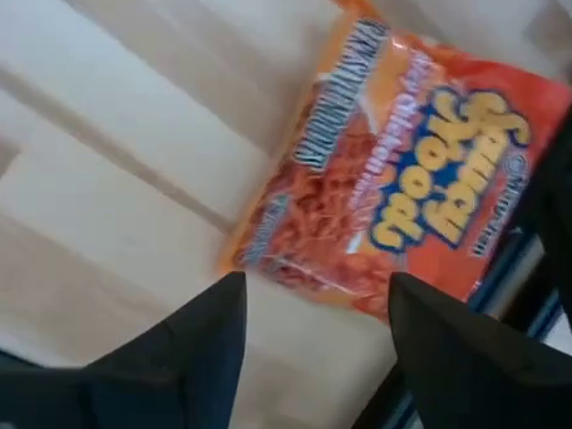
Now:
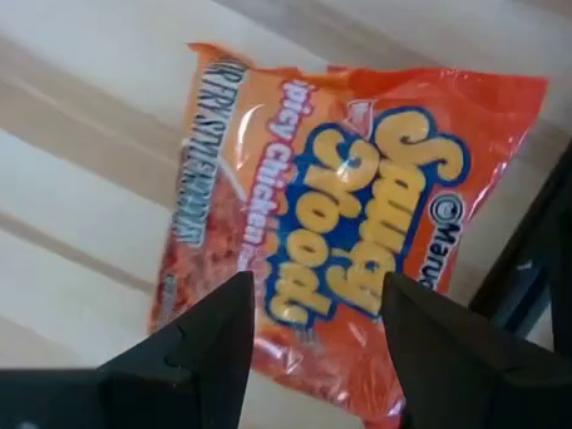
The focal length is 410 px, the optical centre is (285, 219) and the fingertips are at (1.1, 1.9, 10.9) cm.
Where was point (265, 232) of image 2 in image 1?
[386, 164]
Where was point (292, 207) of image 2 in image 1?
[414, 146]
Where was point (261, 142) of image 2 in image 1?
[395, 89]
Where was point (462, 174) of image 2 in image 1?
[528, 142]
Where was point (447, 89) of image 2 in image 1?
[520, 81]
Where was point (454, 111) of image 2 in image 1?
[521, 97]
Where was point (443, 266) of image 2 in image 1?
[508, 208]
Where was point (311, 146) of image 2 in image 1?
[432, 100]
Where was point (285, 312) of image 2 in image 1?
[385, 237]
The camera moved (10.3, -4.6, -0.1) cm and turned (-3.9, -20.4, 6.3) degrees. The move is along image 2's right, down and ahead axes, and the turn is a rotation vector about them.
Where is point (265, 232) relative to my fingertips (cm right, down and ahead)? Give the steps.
In image 1: (386, 164)
Lens distortion: small
Corrected for the turn = (386, 164) rotated by (3.9, 20.4, -6.3) degrees = (556, 101)
Parallax in x = 556 - 265 = 291 px
Pixels from centre = 556 - 285 = 271 px
Depth = (focal length × move right - pixels from centre × move ahead) / parallax = (410 × 10.3 - 271 × (-0.1)) / 291 = (4223 - (-27.1)) / 291 = 4250.1 / 291 = 14.6 cm
Right of the camera = (x - centre x) × depth / focal length = (265 - 285) × 14.6 / 410 = -0.7 cm
Down from the camera = (y - centre y) × depth / focal length = (232 - 219) × 14.6 / 410 = 0.5 cm
From the fingertips = (right, down, depth) - fingertips = (-0.7, 0.5, 14.6) - (1.1, 1.9, 10.9) = (-1.8, -1.4, 3.7) cm
Is that point where the fingertips would close? no
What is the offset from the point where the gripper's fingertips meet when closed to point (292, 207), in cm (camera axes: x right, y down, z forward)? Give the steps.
In image 1: (414, 146)
Lens distortion: small
Corrected for the turn = (414, 146) rotated by (3.9, 20.4, -6.3) degrees = (594, 72)
Parallax in x = 594 - 292 = 302 px
Pixels from centre = 594 - 285 = 309 px
Depth = (focal length × move right - pixels from centre × move ahead) / parallax = (410 × 10.3 - 309 × (-0.1)) / 302 = (4223 - (-30.9)) / 302 = 4253.9 / 302 = 14.1 cm
Right of the camera = (x - centre x) × depth / focal length = (292 - 285) × 14.1 / 410 = 0.2 cm
Down from the camera = (y - centre y) × depth / focal length = (207 - 219) × 14.1 / 410 = -0.4 cm
From the fingertips = (right, down, depth) - fingertips = (0.2, -0.4, 14.1) - (1.1, 1.9, 10.9) = (-0.9, -2.3, 3.2) cm
Is that point where the fingertips would close? no
